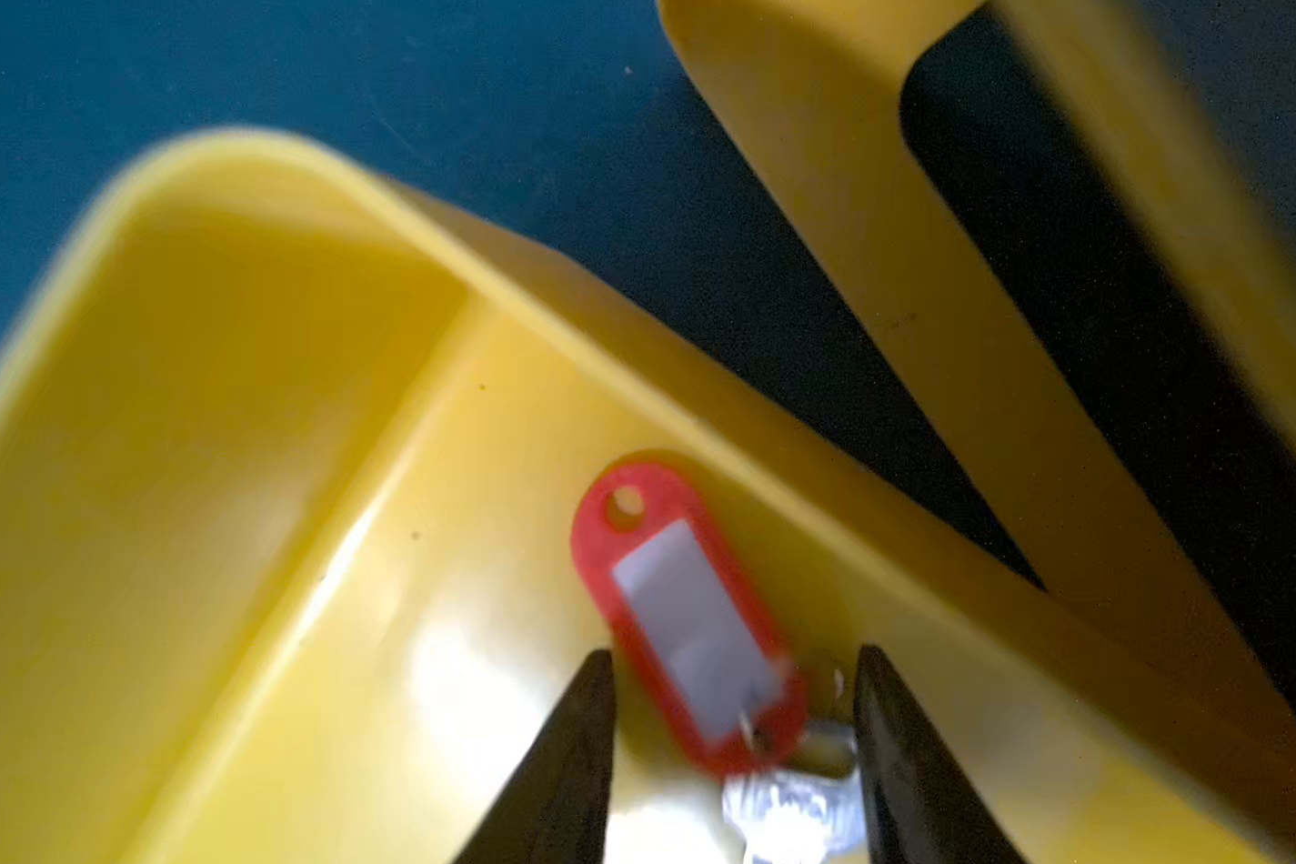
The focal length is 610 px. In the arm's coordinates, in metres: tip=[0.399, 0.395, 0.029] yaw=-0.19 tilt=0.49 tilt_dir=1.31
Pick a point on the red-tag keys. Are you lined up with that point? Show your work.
Red-tag keys: at (690, 617)
Spot straight below the gripper: (723, 697)
Gap right in the picture: about -0.005 m
Gap up in the picture: about 0.012 m
Picture right, in the arm's axes = (cos(yaw), sin(yaw)) = (cos(-0.19), sin(-0.19)) = (0.982, -0.189)
Picture up, in the arm's axes = (-sin(yaw), cos(yaw)) = (0.189, 0.982)
Move = gap right * picture right + gap up * picture up = -0.005 * (0.982, -0.189) + 0.012 * (0.189, 0.982) = (-0.003, 0.013) m
Target = tip + move = (0.399, 0.395) + (-0.003, 0.013) = (0.396, 0.408) m
Distance to move = sqrt((-0.003)^2 + 0.013^2) = 0.013 m
Lined up (within 0.02 m)? 0.013 < 0.02, so yes
